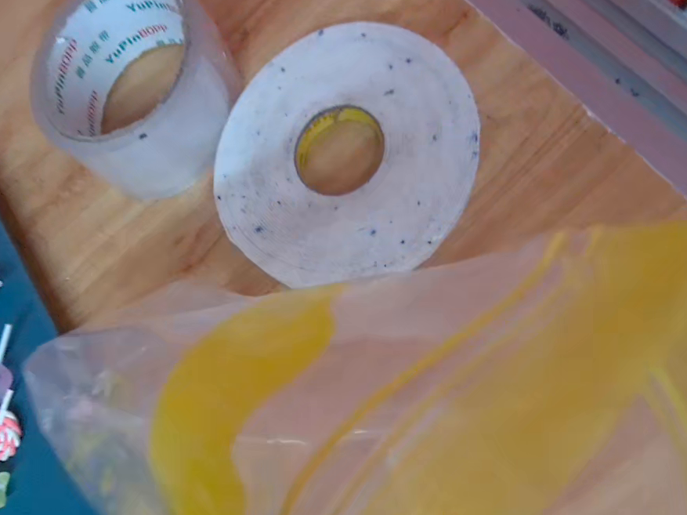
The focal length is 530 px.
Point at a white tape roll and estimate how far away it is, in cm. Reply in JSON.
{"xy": [347, 151], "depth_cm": 25.0}
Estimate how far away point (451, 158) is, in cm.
23.1
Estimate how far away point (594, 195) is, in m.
0.216
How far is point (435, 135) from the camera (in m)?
0.234
